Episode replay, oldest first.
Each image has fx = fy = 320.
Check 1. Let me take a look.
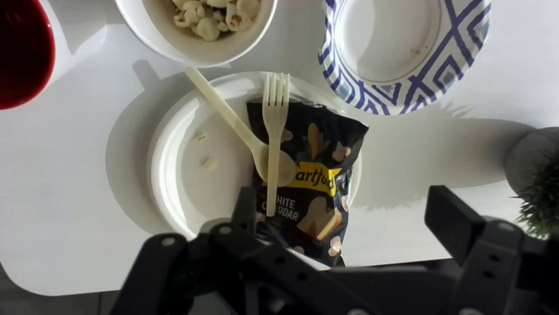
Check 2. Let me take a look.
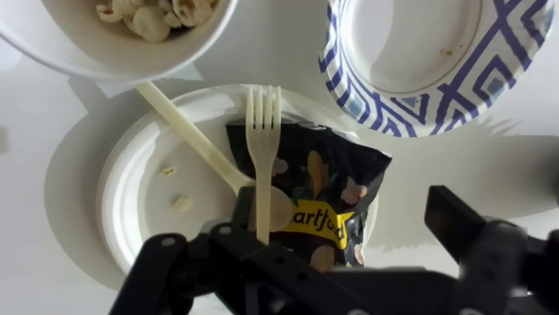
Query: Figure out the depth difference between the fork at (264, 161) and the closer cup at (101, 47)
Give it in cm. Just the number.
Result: 10.5
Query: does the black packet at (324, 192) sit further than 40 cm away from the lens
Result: no
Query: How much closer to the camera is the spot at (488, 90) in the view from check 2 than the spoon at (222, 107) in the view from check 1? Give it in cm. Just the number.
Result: 6.9
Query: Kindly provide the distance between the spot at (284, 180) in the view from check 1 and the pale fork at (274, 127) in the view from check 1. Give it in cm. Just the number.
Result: 5.7
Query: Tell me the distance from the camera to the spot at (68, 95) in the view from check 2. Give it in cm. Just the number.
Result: 21.9
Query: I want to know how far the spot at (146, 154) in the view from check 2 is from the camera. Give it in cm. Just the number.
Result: 23.3
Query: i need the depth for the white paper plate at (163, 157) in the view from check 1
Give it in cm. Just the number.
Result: 32.0
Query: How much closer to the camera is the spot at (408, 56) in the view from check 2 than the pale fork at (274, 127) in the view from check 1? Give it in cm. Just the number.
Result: 7.2
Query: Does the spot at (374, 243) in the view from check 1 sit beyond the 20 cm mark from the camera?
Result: yes
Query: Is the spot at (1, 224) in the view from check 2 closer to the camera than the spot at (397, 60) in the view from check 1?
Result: yes
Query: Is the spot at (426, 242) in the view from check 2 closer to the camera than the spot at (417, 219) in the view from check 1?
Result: yes
